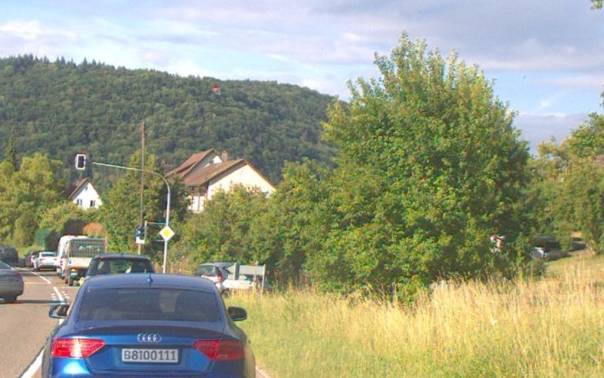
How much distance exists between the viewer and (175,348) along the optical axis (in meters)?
9.72

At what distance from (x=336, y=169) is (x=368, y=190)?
1.05 m

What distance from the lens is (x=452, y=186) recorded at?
30180 millimetres

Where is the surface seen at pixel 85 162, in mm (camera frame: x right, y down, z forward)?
(-11134, -1344, 63833)

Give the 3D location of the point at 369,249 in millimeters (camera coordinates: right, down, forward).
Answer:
(1592, 1384, 30206)

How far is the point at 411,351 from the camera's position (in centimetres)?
1780

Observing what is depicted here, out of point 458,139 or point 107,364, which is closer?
point 107,364

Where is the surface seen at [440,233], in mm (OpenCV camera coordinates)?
(3386, 1043, 31175)

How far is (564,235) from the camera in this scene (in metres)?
79.5

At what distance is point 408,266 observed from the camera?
98.8ft

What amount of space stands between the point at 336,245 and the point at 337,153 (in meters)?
2.44

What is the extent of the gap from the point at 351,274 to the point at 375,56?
5212mm

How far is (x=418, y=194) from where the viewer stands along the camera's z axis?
2948cm

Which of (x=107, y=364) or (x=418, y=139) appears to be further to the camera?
(x=418, y=139)

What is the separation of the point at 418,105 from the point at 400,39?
7.54 ft

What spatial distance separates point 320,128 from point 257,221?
31.8 m

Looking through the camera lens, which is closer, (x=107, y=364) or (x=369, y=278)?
(x=107, y=364)

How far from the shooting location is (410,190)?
1170 inches

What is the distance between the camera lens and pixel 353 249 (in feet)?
98.1

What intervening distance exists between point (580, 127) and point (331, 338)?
9.60m

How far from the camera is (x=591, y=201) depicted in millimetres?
78227
